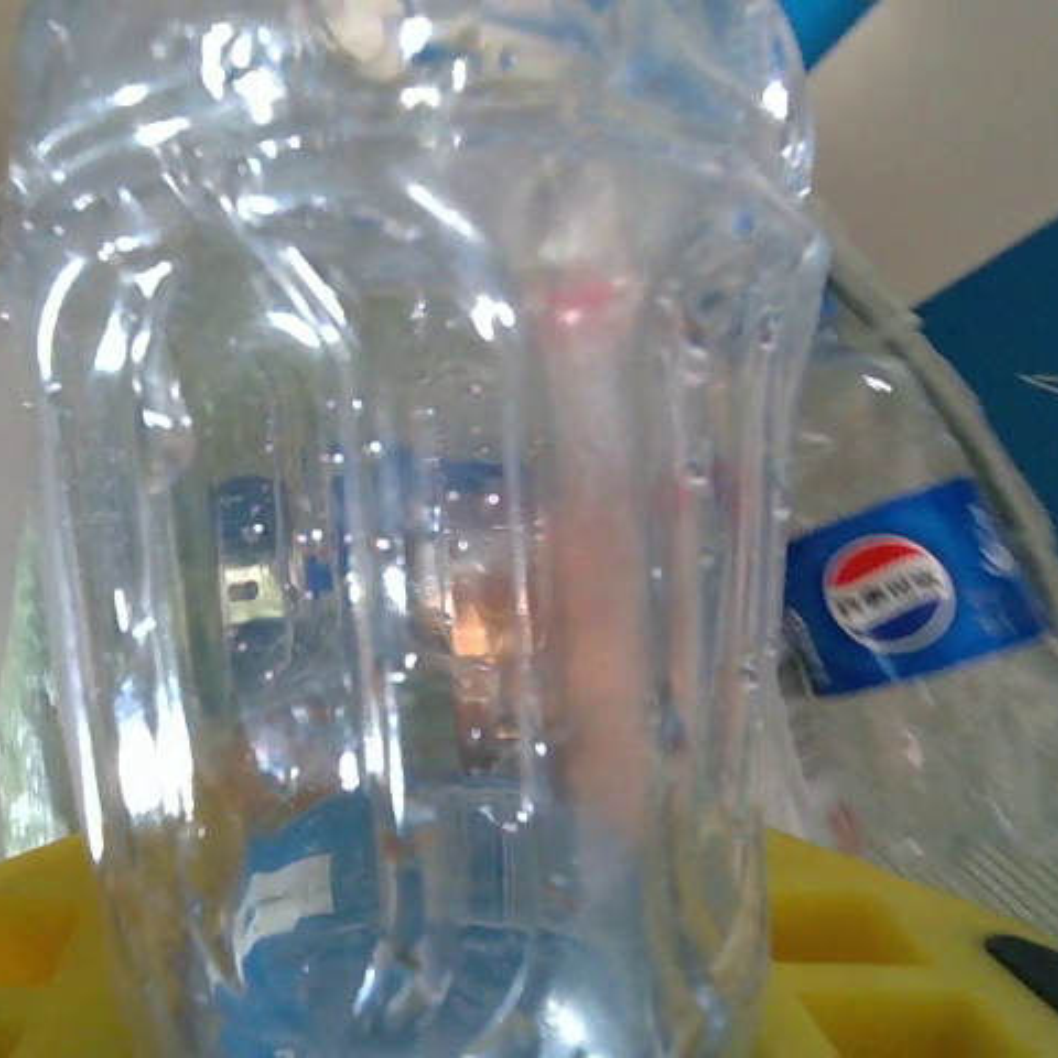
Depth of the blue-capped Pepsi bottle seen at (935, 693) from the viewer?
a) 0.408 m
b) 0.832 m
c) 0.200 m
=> c
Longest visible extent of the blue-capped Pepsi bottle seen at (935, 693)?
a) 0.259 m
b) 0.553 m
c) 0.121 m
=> c
